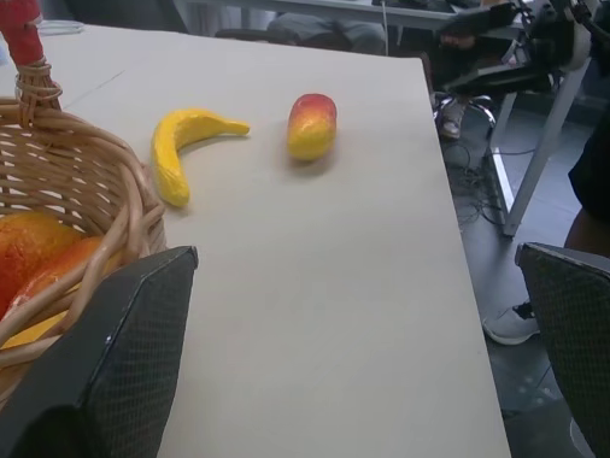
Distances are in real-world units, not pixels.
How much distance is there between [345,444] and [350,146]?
0.327 m

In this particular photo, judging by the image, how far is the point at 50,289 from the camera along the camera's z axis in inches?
5.15

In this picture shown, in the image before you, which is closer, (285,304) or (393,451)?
(393,451)

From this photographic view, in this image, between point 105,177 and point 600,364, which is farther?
point 105,177

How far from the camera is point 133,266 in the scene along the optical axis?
0.082 m

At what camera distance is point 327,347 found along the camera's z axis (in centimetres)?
26.5

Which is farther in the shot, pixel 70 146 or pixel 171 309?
pixel 70 146

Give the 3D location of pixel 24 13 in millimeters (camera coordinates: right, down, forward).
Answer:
(-125, -96, 209)

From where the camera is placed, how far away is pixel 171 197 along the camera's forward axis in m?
0.369

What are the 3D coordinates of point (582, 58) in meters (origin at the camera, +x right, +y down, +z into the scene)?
(0.219, -0.135, 0.372)

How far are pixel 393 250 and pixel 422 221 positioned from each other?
5.2 cm

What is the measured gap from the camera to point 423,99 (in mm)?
633

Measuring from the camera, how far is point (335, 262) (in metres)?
0.329

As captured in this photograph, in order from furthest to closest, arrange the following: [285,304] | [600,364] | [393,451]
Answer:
[285,304] > [393,451] > [600,364]

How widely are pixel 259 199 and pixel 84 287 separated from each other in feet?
0.847

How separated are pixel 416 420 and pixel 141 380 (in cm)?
19.5

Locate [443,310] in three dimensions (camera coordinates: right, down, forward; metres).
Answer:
(0.086, 0.051, 0.300)

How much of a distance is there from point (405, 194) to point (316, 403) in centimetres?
23.0

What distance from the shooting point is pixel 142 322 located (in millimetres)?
71

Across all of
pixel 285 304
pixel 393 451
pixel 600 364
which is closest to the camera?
pixel 600 364

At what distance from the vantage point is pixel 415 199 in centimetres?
41.0

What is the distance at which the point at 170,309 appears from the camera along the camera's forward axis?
86mm

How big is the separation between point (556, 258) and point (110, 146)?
0.192m
